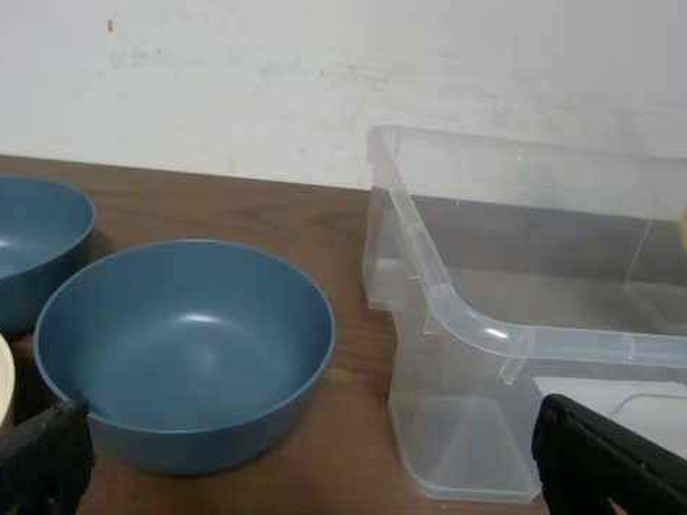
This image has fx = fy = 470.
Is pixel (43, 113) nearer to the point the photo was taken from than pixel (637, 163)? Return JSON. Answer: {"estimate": false}
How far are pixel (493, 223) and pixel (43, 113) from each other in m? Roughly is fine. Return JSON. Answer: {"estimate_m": 0.53}
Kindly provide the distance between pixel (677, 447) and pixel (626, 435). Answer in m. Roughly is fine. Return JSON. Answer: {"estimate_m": 0.20}
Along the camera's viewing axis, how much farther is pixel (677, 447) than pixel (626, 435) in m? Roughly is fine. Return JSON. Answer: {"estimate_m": 0.16}
